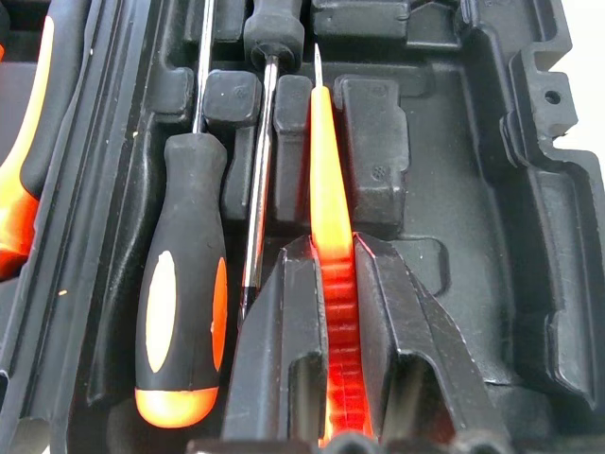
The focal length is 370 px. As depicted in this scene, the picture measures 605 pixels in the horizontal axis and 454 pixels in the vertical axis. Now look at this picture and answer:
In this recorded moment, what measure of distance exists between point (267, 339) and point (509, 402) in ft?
0.30

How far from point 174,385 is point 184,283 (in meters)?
0.03

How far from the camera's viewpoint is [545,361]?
0.337 ft

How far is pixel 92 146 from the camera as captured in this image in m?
0.11

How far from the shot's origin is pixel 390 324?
0.06m

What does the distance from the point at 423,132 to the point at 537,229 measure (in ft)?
0.17

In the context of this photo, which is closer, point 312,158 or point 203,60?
point 312,158

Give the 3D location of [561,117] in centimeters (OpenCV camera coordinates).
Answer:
(8.0, -3.5, 11.4)

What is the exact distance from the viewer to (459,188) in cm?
13.2

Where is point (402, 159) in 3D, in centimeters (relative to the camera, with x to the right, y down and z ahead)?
(3.1, -2.2, 11.5)

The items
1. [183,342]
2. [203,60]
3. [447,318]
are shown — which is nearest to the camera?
[447,318]

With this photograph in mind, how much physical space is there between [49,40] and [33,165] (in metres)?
0.04

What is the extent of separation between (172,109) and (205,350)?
0.250 feet

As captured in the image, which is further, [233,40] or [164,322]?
[233,40]

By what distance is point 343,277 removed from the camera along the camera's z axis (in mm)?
90

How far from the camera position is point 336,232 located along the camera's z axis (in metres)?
0.09

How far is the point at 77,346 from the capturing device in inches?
3.72

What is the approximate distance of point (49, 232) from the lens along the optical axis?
0.10 meters

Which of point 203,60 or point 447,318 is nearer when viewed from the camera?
point 447,318

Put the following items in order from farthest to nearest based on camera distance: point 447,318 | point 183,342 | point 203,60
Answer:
point 203,60 → point 183,342 → point 447,318

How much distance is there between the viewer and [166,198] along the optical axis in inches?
4.41

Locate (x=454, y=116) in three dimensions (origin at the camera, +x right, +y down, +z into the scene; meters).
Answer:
(0.056, -0.042, 0.138)

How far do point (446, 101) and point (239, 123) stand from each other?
78 millimetres
